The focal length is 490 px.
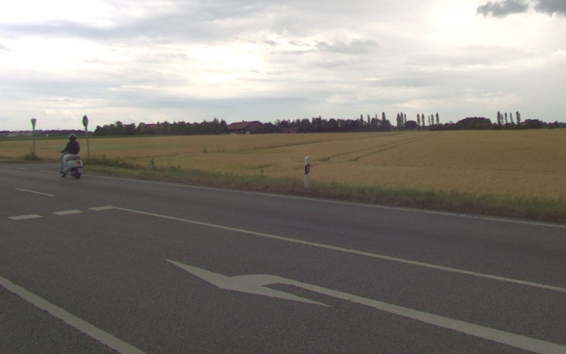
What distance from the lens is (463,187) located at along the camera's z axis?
48.5 ft

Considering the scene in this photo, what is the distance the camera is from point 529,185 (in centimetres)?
1446

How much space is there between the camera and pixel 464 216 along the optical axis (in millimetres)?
9232

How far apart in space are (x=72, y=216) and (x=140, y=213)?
126cm

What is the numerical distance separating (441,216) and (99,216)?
6.69 metres

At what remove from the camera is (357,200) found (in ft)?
38.7

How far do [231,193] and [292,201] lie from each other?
8.30 feet

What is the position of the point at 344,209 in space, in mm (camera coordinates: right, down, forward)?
(1324, 671, 10392)

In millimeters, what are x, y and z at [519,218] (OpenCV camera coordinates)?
(4375, 752, 8919)

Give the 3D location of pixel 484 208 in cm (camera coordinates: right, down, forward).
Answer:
(407, 63, 975)

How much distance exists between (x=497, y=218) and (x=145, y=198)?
849 centimetres

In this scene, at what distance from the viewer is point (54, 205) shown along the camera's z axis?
1169 cm

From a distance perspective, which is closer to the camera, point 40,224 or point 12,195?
point 40,224

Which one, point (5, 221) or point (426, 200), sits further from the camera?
point (426, 200)

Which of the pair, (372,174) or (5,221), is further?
(372,174)

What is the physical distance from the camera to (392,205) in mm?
10959

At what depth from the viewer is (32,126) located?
111ft

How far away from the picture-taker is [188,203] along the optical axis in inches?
461

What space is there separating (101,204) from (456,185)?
34.9 feet

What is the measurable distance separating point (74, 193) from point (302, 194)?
6.47 m

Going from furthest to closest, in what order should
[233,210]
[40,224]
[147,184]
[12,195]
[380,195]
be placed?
[147,184] → [12,195] → [380,195] → [233,210] → [40,224]

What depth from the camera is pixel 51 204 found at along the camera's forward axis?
1183 cm

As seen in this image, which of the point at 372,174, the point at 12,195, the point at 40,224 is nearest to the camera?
the point at 40,224
